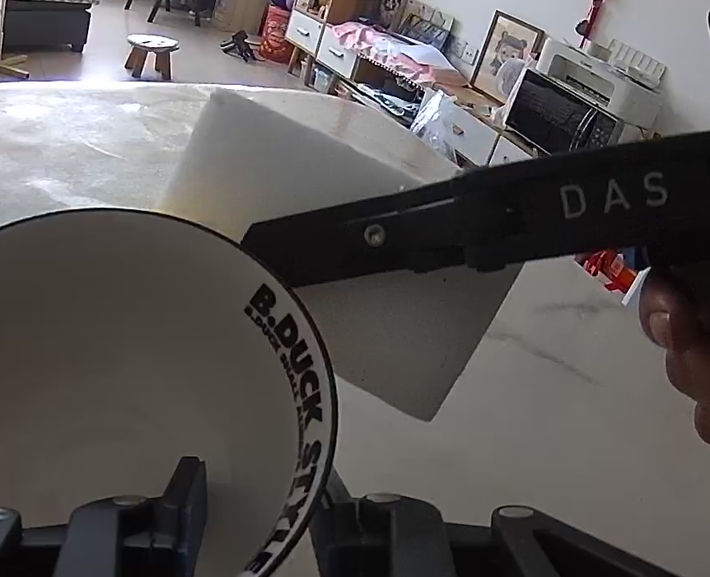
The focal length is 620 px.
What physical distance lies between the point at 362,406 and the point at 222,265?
0.126 m

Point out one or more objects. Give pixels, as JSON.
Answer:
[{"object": "sponge", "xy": [400, 344]}]

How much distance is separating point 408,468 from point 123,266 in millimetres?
139

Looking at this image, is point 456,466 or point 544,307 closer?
point 456,466

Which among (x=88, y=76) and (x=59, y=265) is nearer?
(x=59, y=265)

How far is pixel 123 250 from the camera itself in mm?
146

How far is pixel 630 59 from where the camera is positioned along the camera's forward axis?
2.089 m

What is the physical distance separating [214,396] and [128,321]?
0.097 ft

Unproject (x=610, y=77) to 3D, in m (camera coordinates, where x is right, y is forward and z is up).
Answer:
(0.907, 1.909, 0.729)

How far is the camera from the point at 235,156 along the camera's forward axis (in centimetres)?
15.7

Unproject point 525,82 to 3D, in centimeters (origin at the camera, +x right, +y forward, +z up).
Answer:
(67.0, 219.1, 77.9)

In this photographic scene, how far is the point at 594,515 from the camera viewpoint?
0.242 meters

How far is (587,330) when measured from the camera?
1.252 ft

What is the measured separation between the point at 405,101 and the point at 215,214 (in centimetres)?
279.3

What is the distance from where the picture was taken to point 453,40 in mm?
2864

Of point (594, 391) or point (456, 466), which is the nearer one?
point (456, 466)

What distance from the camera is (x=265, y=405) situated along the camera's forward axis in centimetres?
13.4

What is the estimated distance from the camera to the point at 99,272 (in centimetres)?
14.5
